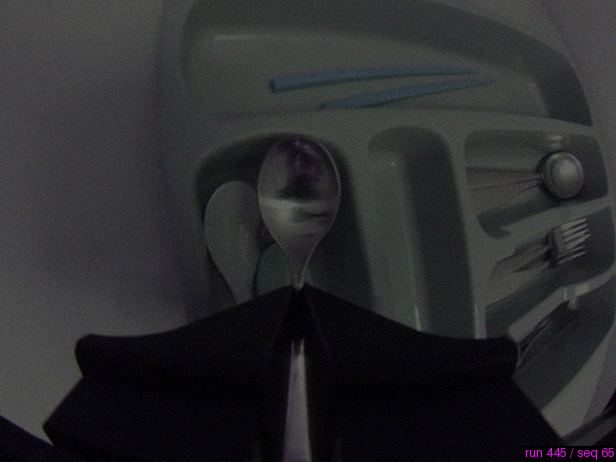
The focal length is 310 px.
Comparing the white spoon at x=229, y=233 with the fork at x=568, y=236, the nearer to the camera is the white spoon.
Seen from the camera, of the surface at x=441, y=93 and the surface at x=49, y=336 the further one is the surface at x=441, y=93.
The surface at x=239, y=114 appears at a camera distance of 14.0 centimetres.
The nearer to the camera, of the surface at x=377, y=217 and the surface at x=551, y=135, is the surface at x=377, y=217.
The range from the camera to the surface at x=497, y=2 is 25.0 centimetres.
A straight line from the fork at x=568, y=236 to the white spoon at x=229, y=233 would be 28.0 centimetres long.
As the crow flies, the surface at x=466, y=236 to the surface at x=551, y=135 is 12.6 centimetres.
